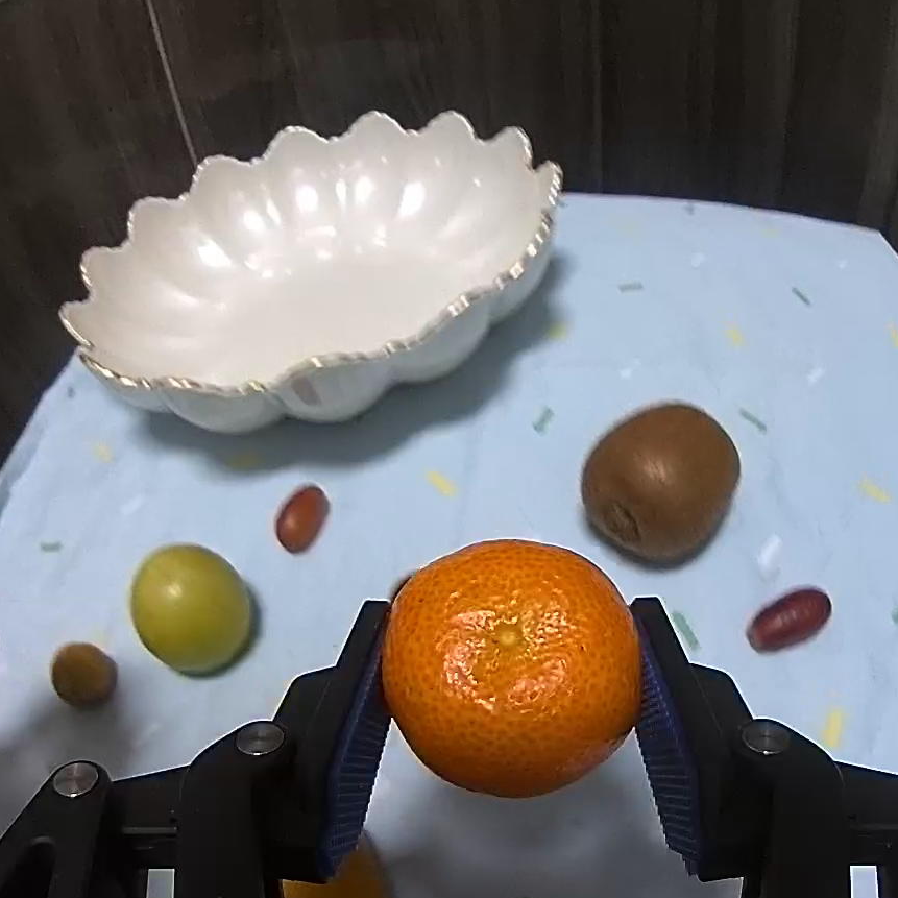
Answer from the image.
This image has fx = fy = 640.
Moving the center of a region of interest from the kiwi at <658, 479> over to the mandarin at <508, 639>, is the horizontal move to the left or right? left
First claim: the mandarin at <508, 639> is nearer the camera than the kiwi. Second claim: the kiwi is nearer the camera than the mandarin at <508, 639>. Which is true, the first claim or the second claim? the first claim
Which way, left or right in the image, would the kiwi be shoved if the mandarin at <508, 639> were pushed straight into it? right
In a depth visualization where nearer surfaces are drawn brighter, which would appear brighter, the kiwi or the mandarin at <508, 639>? the mandarin
